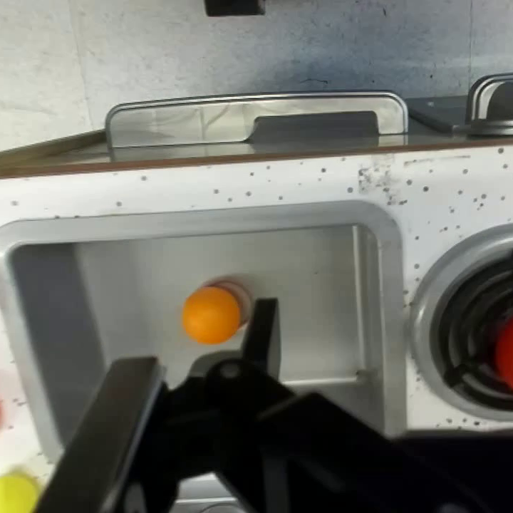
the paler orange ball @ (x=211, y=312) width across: 4.3 cm
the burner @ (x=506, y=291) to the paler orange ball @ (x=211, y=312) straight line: 20.7 cm
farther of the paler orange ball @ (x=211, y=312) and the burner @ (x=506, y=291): the paler orange ball
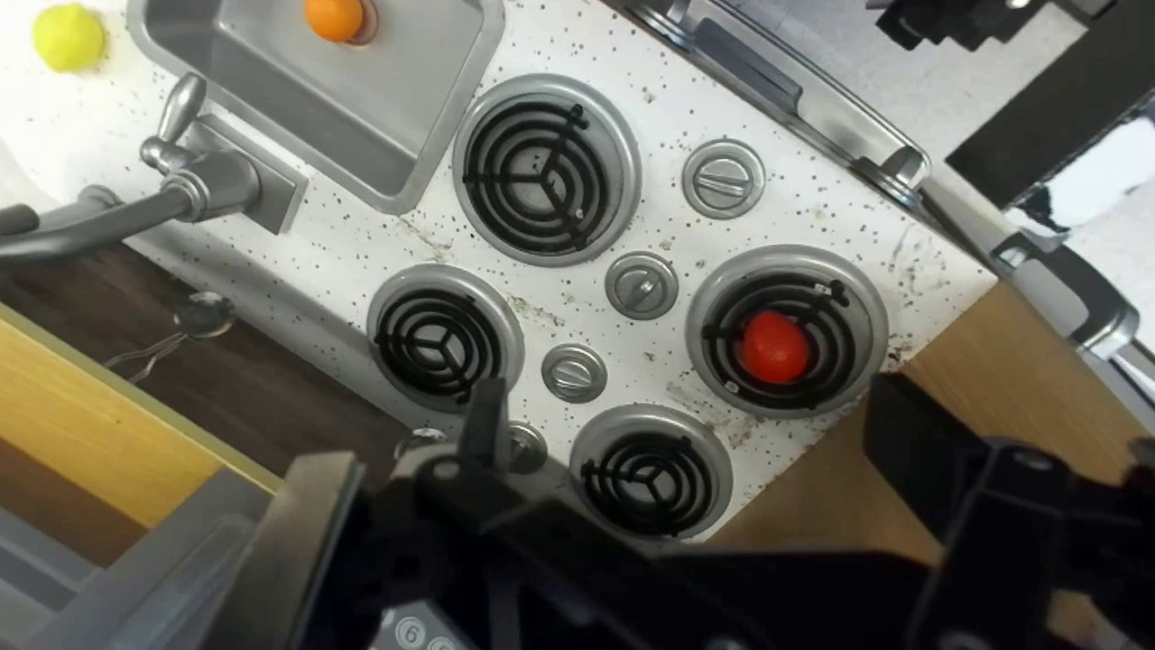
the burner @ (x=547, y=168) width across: 13.2 cm
